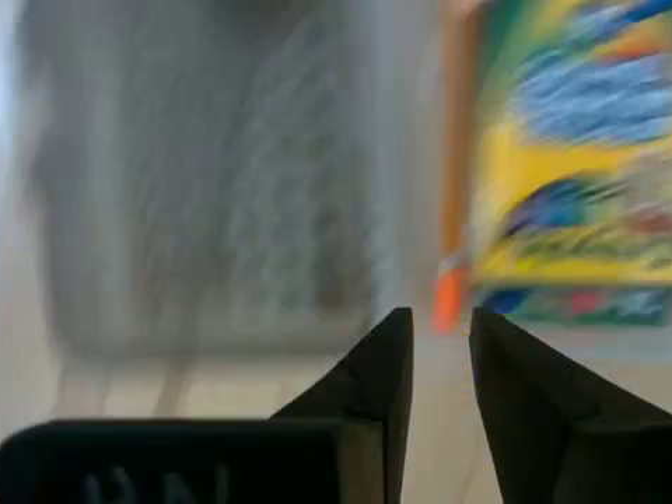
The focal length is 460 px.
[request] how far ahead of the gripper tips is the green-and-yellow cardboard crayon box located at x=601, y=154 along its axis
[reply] Estimated 9.0 centimetres.
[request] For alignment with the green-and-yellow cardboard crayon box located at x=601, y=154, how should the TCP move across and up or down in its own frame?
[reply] You'd move 7.2 centimetres right and 3.2 centimetres up.
